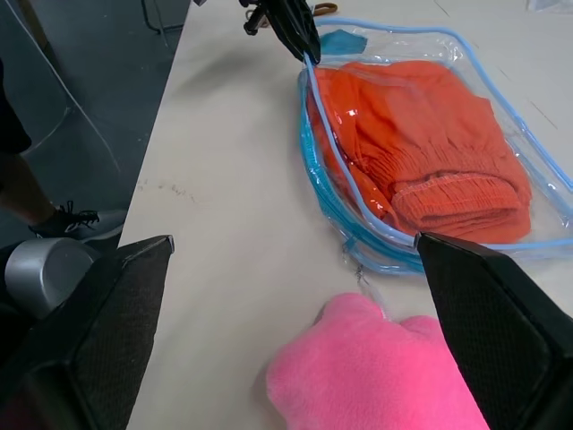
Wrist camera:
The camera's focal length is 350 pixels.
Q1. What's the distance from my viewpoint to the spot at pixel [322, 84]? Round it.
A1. Roughly 31 centimetres

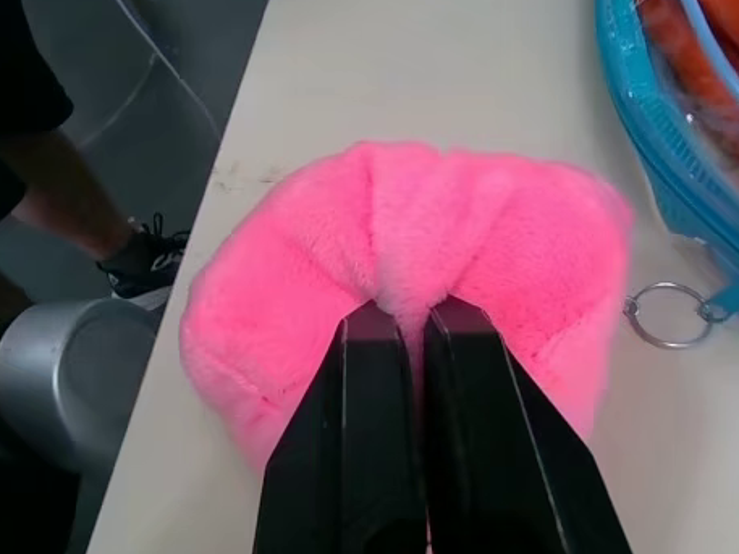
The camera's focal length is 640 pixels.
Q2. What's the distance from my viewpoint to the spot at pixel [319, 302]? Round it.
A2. Roughly 10 centimetres

